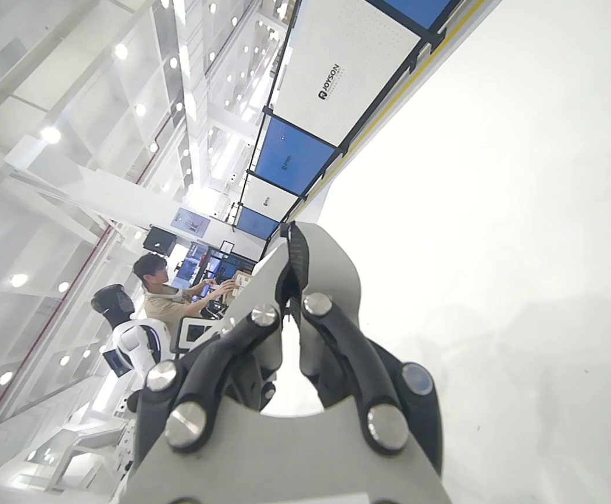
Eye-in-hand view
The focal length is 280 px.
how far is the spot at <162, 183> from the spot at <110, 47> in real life approx 2.59 meters
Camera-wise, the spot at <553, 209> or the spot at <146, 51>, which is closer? It's the spot at <553, 209>.
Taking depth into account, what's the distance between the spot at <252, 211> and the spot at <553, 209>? That's roughly 4.88 meters.
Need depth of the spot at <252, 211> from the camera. About 4.86 meters from the camera.
